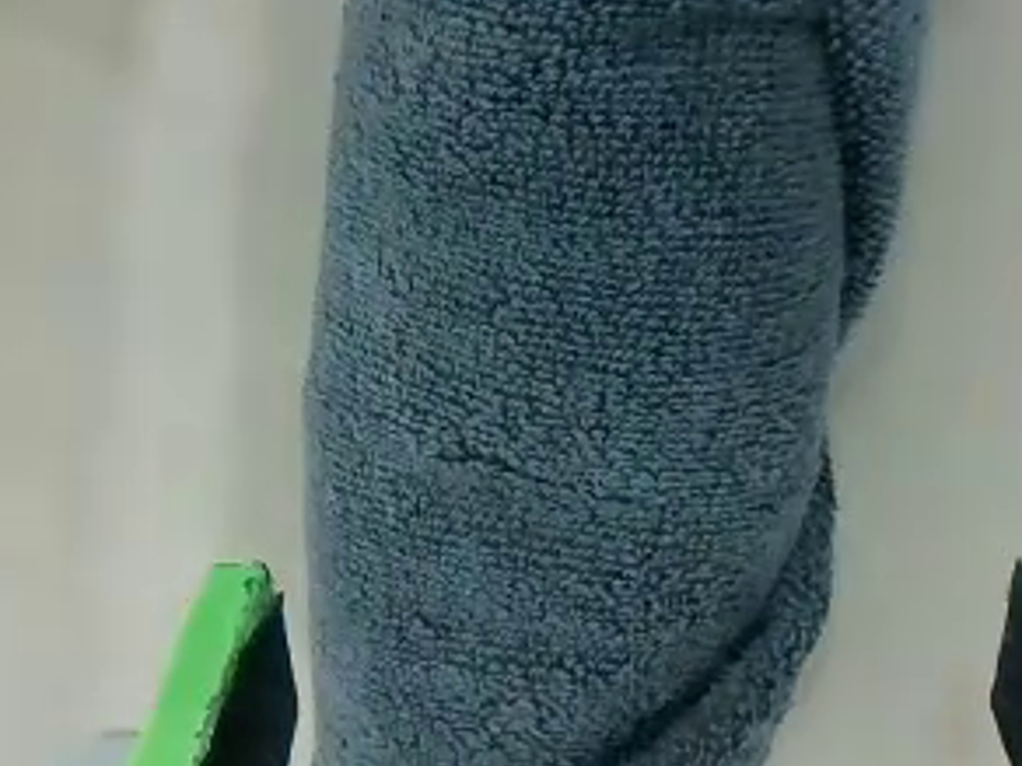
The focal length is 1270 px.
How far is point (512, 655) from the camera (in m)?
0.181
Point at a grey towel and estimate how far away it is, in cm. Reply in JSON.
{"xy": [635, 26], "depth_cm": 15.3}
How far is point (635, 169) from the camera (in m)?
0.160
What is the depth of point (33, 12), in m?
0.227
